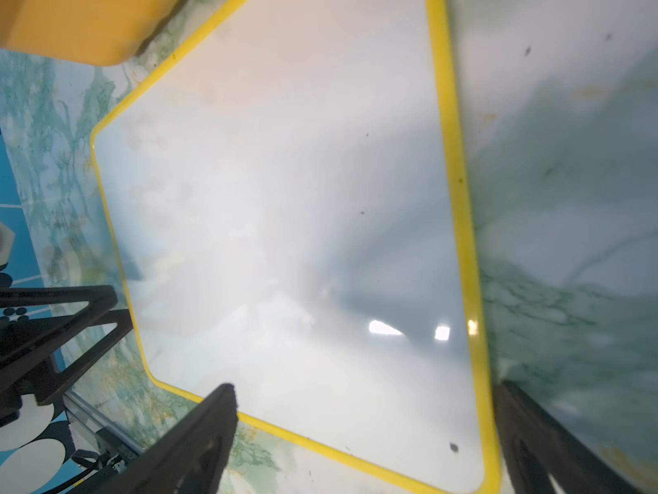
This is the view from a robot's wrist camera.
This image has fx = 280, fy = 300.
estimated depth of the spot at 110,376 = 13 inches
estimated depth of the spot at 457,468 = 4 inches
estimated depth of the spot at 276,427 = 7 inches
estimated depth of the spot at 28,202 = 16 inches
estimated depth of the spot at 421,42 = 3 inches
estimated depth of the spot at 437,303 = 4 inches
